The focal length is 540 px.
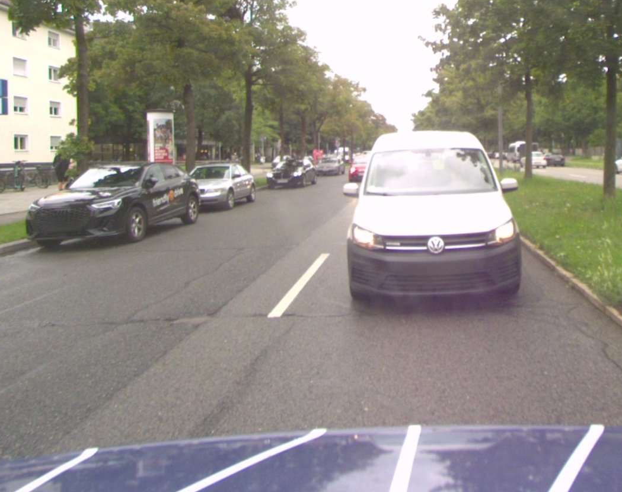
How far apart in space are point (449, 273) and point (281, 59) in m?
22.3

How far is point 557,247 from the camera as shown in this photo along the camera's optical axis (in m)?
7.23

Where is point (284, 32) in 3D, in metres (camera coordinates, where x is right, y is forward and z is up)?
(-1.15, 24.62, 9.90)

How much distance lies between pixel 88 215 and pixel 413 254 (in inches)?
298

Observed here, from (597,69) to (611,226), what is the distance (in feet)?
11.0

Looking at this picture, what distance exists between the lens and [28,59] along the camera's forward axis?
149 feet

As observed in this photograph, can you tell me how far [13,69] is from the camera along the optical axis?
43.9 meters

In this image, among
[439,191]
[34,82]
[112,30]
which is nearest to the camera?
[439,191]

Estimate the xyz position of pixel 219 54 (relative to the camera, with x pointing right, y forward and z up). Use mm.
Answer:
(-3466, 21302, 7496)

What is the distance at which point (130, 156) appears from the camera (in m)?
62.8

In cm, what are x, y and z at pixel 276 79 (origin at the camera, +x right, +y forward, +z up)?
(-162, 2670, 826)

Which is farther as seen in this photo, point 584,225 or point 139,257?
point 139,257

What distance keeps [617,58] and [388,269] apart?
7329mm

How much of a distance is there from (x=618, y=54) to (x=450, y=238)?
7.08m

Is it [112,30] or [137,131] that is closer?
[112,30]

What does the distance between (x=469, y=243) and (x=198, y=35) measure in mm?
20435

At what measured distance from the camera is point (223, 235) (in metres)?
12.5

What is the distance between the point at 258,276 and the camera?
26.0 ft

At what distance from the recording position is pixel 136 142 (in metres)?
71.0

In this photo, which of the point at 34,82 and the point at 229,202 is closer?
the point at 229,202

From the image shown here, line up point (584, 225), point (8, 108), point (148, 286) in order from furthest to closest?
point (8, 108) → point (584, 225) → point (148, 286)

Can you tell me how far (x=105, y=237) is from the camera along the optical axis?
1065cm

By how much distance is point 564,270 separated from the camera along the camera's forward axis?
20.1 ft
